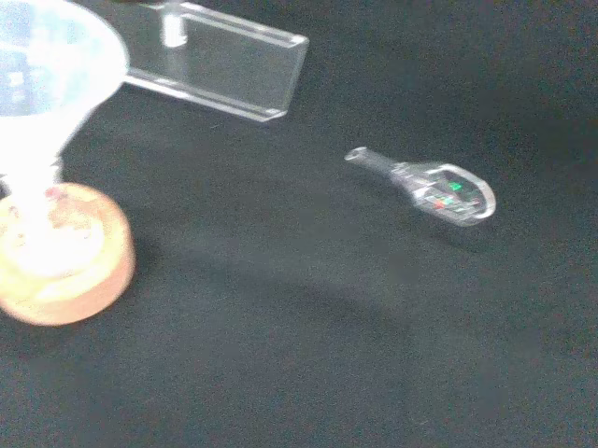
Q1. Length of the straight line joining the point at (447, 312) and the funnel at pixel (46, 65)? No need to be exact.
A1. 27 centimeters

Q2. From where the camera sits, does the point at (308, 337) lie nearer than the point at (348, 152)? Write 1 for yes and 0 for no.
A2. 1

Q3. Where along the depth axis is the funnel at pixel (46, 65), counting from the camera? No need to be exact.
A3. 25 centimeters

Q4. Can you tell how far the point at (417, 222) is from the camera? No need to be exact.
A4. 40 centimeters

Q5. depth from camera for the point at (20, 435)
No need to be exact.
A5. 29 centimeters

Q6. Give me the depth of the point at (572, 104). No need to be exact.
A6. 51 centimeters

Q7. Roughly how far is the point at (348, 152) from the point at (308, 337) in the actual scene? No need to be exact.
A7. 15 centimeters

